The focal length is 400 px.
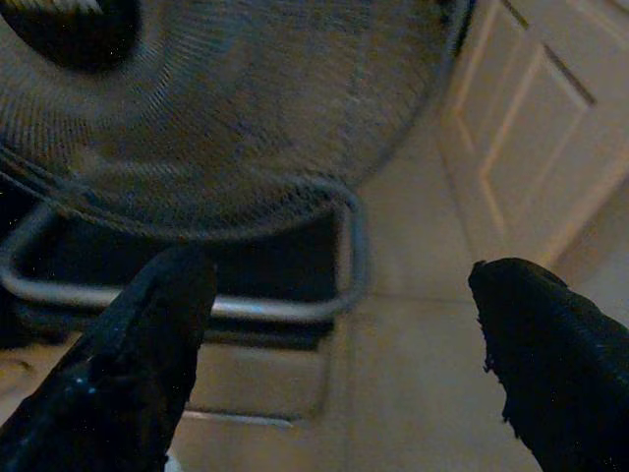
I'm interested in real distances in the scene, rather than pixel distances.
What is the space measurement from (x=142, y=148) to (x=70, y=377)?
0.930 feet

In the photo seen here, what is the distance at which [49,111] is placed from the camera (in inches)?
11.45

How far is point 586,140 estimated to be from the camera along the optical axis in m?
0.622

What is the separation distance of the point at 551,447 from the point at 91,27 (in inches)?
11.07

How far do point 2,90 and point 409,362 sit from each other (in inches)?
30.11

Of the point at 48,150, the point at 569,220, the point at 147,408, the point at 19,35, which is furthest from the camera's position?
the point at 569,220

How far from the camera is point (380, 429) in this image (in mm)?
737

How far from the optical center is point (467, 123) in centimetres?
100.9

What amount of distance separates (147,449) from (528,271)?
8.0cm

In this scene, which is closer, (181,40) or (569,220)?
(181,40)

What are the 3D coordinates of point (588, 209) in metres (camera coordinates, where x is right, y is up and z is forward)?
(0.471, 0.037, 0.683)

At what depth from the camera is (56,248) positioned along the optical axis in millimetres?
475

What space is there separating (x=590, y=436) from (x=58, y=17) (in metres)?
0.294

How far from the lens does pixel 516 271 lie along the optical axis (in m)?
0.086

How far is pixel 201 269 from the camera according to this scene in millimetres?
94

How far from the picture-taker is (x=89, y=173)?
1.149ft

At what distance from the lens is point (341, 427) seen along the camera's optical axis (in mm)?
739

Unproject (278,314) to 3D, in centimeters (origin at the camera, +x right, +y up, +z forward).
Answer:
(-3.7, -8.3, 39.9)

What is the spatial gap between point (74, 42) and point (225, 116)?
0.323 ft

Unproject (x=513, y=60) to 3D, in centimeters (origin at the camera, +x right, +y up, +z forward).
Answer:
(41.0, 35.3, 81.9)

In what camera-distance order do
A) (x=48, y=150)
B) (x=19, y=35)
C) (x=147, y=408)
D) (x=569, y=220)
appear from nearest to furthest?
1. (x=147, y=408)
2. (x=19, y=35)
3. (x=48, y=150)
4. (x=569, y=220)

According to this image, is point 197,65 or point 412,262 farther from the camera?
point 412,262
